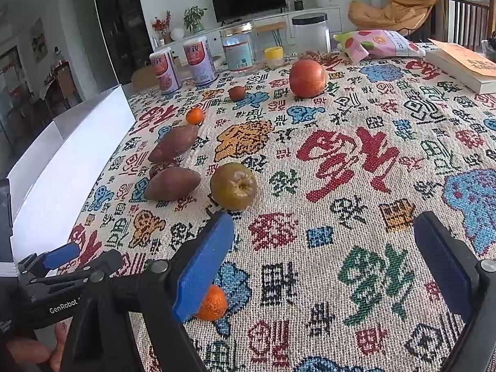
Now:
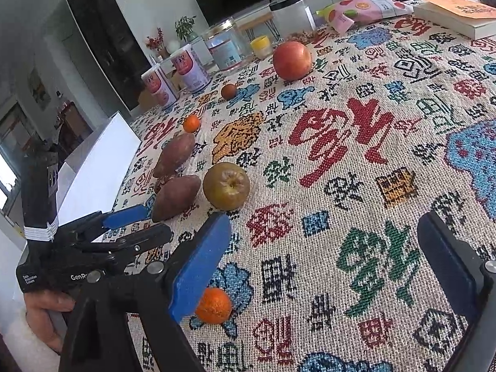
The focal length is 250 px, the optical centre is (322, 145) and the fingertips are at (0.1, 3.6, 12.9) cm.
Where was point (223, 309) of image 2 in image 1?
[220, 307]
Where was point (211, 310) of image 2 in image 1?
[209, 307]
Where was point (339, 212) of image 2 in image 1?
[343, 230]
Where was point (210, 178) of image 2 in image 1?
[223, 175]
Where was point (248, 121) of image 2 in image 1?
[255, 127]
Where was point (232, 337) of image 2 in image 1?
[223, 335]
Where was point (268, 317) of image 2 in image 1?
[265, 319]
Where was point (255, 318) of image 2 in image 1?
[251, 319]
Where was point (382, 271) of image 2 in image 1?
[380, 287]
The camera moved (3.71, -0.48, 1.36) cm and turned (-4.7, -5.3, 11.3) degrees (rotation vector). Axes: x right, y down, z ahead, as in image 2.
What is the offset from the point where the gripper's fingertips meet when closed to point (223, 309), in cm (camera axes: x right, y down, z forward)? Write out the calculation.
Match in image 1: (220, 307)
Lens distortion: too large to triangulate
Depth ≈ 14.9 cm
Right of the camera ≈ -7.5 cm
Down from the camera ≈ 12.5 cm
From the fingertips = (right, down, depth) − fingertips = (-7.5, 12.5, 14.9) − (0.1, 3.6, 12.9) = (-7.6, 8.9, 2.0) cm
Would the fingertips close on that exact spot? no
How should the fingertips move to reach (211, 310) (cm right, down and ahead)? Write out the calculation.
Match in image 1: (209, 307)
Lens distortion: too large to triangulate
Depth ≈ 14.4 cm
Right of the camera ≈ -8.4 cm
Down from the camera ≈ 12.4 cm
From the fingertips = (right, down, depth) − fingertips = (-8.4, 12.4, 14.4) − (0.1, 3.6, 12.9) = (-8.5, 8.8, 1.5) cm
Would the fingertips close on that exact spot? no
